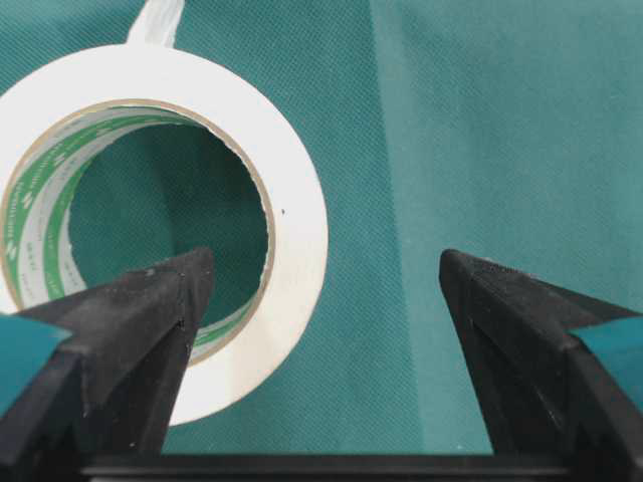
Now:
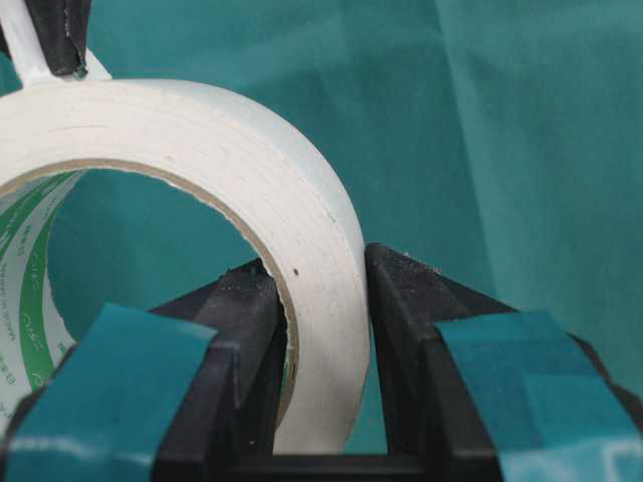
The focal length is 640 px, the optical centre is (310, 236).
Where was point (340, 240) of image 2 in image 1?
moved
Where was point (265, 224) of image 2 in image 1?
moved
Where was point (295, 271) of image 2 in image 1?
moved
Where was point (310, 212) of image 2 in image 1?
moved
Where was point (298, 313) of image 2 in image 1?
moved
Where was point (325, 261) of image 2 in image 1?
moved
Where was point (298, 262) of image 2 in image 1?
moved
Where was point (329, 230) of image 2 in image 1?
moved
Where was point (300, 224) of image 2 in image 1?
moved
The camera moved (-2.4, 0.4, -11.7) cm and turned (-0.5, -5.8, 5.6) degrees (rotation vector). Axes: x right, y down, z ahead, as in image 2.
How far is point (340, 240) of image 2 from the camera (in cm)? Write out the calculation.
In image 1: it moved, so can't triangulate
Depth by eye ≈ 12.3 cm
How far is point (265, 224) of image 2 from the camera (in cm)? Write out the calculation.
In image 1: it moved, so can't triangulate
Depth by eye ≈ 12.3 cm
